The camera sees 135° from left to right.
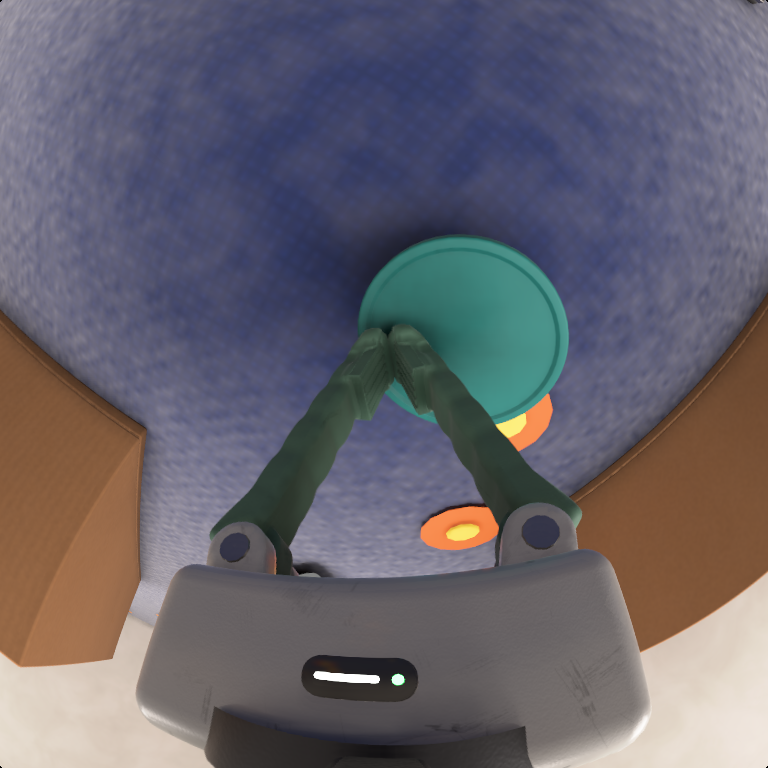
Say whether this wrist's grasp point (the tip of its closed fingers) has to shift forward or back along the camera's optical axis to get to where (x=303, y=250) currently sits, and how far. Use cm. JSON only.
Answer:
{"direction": "forward", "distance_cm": 2.8}

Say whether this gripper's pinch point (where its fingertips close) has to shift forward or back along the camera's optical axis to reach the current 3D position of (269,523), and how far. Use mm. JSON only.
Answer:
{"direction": "back", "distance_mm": 90}

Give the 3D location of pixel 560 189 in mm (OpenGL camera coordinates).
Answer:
(120, 132, -172)

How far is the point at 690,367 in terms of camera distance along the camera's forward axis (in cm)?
24.2

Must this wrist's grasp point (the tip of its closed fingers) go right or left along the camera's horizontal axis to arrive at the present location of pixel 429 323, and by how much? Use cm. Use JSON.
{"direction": "right", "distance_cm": 1.9}

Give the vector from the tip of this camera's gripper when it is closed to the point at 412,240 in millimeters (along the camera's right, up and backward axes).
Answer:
(15, 77, -24)

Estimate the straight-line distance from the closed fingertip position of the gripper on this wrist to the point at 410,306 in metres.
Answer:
0.03

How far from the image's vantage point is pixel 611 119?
5.30 inches

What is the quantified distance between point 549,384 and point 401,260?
0.335 ft

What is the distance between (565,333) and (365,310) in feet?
0.34

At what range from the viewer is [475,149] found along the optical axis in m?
0.16

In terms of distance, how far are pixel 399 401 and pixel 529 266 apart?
0.11 metres

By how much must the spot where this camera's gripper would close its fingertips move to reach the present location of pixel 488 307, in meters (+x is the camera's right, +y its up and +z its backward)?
(0.047, 0.020, 0.025)

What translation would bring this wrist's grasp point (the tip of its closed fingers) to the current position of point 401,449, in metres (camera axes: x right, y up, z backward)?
(0.012, -0.079, -0.128)

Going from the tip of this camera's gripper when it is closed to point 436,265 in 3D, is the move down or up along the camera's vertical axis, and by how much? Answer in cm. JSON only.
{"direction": "up", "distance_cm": 3.9}

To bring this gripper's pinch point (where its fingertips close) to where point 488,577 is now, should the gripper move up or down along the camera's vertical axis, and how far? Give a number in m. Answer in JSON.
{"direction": "down", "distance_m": 0.052}

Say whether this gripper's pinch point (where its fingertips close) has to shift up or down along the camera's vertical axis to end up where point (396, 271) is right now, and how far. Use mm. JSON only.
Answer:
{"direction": "up", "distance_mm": 38}

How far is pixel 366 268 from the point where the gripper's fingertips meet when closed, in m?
0.07

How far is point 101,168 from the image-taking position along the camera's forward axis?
0.499ft

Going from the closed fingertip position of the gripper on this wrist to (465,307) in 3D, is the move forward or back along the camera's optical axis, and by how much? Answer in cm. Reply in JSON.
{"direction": "back", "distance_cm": 2.1}
